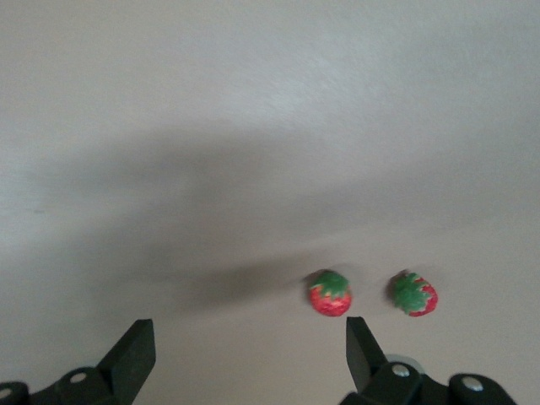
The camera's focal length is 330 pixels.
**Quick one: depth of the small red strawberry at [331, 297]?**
It's about 0.233 m away.

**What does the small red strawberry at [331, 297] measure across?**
I'd say 0.029 m.

